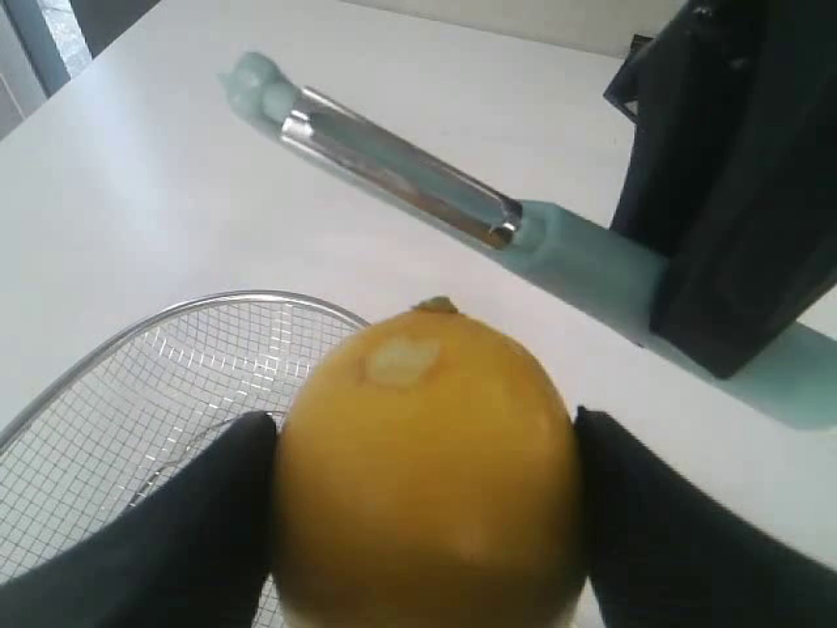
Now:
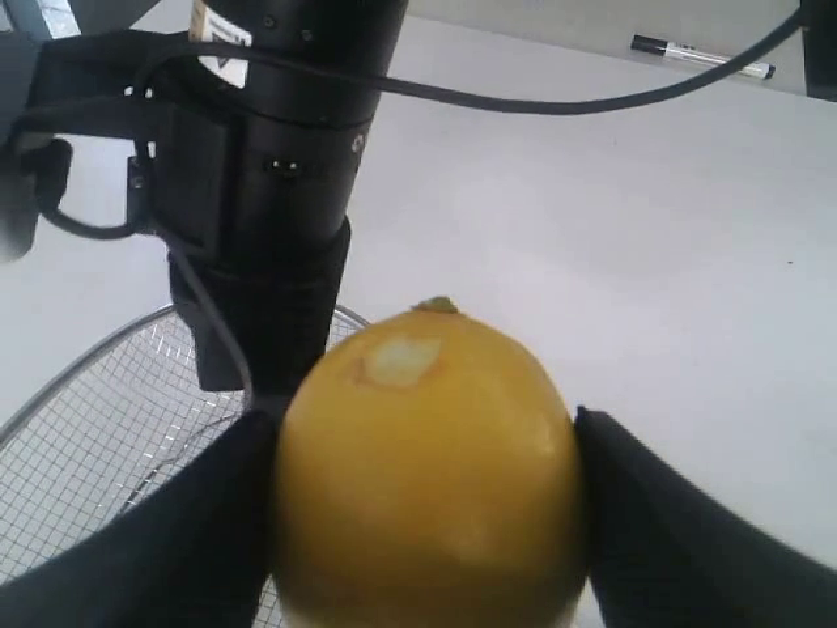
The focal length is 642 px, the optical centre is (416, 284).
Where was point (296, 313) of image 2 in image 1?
moved
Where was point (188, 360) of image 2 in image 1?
[191, 362]
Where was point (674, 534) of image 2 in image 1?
on the gripper
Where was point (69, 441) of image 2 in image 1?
[72, 443]
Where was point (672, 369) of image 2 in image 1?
[674, 370]
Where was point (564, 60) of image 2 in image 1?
[564, 61]
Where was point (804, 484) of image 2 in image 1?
[807, 485]
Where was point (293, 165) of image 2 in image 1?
moved
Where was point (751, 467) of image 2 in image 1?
[753, 468]
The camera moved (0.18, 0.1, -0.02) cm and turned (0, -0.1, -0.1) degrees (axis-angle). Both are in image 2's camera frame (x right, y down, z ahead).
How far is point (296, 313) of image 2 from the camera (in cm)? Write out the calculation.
Match in image 1: it moved, so can't triangulate
Depth by eye ≈ 23.0 cm
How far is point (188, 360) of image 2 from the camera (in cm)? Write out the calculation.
Match in image 1: (191, 362)
Lens distortion: small
Corrected for the turn = (191, 362) rotated by (0, 0.1, 0.1) degrees = (192, 362)
Disparity in x = 192 - 188 = 4 px, too small to triangulate
Depth by eye ≈ 36.3 cm
